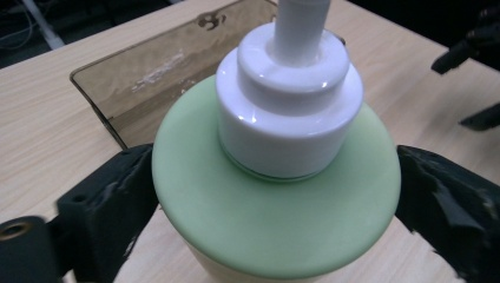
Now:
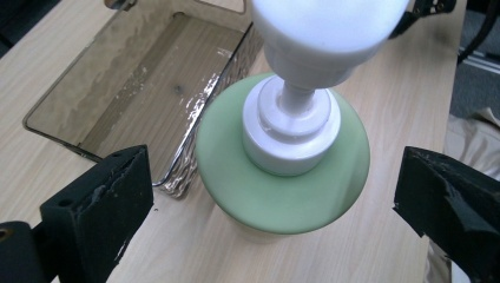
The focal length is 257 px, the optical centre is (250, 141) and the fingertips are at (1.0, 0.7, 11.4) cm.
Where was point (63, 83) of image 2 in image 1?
[121, 56]
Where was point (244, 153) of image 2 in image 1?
[217, 143]
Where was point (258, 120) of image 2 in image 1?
[236, 72]
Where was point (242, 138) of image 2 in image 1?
[217, 119]
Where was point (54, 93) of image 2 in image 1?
[109, 62]
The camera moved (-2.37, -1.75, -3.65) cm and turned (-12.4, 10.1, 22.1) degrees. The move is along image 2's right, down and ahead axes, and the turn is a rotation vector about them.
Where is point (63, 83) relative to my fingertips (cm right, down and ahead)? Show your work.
In image 1: (121, 56)
Lens distortion: small
Corrected for the turn = (121, 56) rotated by (12.4, -10.1, -22.1) degrees = (3, 54)
Disparity in x = 3 - 63 = -60 px
Pixels from centre = 3 - 250 = -247 px
Depth = (focal length * move right - pixels from centre * move ahead) / disparity = (257 * (-2.37) - (-247) * (-3.65)) / (-60) = (-609.09 - 901.55) / (-60) = -1510.64 / (-60) = 25.2 cm
Right of the camera ≈ -18.6 cm
Down from the camera ≈ -5.8 cm
From the fingertips = (right, down, depth) - fingertips = (-18.6, -5.8, 25.2) - (1.0, 0.7, 11.4) = (-19.6, -6.5, 13.8) cm
Would the fingertips close on that exact spot? no
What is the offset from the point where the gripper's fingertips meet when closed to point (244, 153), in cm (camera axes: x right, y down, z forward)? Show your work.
In image 1: (217, 143)
Lens distortion: small
Corrected for the turn = (217, 143) rotated by (12.4, -10.1, -22.1) degrees = (162, 109)
Disparity in x = 162 - 244 = -82 px
Pixels from centre = 162 - 250 = -88 px
Depth = (focal length * move right - pixels from centre * move ahead) / disparity = (257 * (-2.37) - (-88) * (-3.65)) / (-82) = (-609.09 - 321.2) / (-82) = -930.29 / (-82) = 11.3 cm
Right of the camera = (x - centre x) * depth / focal length = (244 - 250) * 11.3 / 257 = -0.3 cm
Down from the camera = (y - centre y) * depth / focal length = (153 - 141) * 11.3 / 257 = 0.5 cm
From the fingertips = (right, down, depth) - fingertips = (-0.3, 0.5, 11.3) - (1.0, 0.7, 11.4) = (-1.3, -0.2, -0.1) cm
Would the fingertips close on that exact spot? yes
